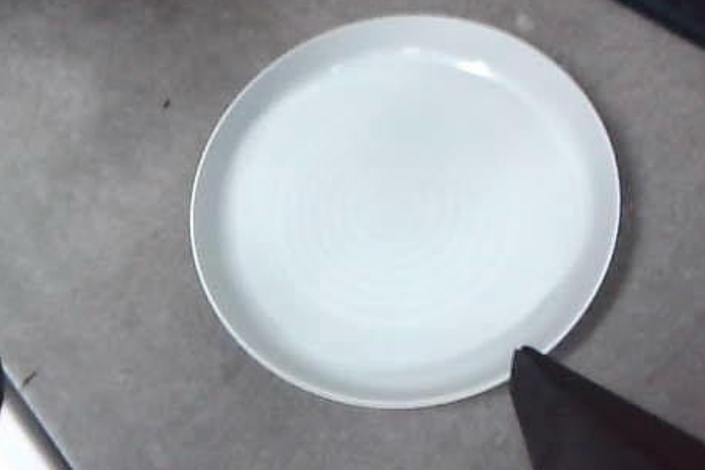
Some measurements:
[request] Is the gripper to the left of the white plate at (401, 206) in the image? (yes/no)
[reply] yes
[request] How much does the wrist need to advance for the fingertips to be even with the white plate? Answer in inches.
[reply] about 7.7 in
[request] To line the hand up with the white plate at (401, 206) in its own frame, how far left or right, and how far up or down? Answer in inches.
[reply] right 2.6 in, down 1.8 in
